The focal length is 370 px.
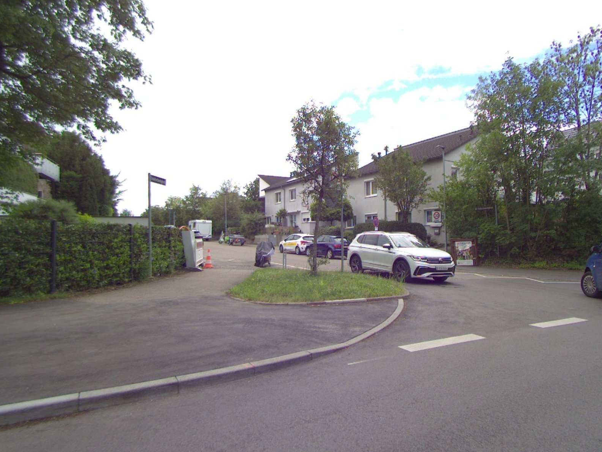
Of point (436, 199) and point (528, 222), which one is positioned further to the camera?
point (436, 199)

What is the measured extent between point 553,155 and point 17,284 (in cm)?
1913

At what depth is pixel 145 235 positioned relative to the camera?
11.1 metres

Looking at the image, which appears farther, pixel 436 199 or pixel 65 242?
pixel 436 199

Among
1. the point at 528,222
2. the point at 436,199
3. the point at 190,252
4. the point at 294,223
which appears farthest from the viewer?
the point at 294,223

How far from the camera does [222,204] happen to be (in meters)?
51.8

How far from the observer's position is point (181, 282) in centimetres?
1006

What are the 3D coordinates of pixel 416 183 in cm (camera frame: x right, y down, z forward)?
(758, -269, 2425)

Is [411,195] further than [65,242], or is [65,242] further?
[411,195]

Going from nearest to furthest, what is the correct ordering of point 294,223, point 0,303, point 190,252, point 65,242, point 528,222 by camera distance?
point 0,303, point 65,242, point 190,252, point 528,222, point 294,223

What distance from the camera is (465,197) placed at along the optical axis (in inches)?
827

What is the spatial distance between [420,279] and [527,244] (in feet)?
30.7

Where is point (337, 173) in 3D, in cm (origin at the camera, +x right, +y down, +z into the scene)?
(113, -155, 1153)

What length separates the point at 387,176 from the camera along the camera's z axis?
23.5 meters

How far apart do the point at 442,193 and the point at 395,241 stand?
25.8 ft

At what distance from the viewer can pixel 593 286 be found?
31.0 feet

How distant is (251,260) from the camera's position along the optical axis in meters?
19.1

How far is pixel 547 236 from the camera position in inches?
709

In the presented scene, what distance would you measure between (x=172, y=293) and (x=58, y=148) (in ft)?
107

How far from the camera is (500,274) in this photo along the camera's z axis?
14.3m

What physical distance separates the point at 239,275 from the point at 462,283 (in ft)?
22.9

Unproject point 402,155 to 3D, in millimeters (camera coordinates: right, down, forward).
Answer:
(6523, -4358, 23727)

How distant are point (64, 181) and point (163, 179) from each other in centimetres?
2614
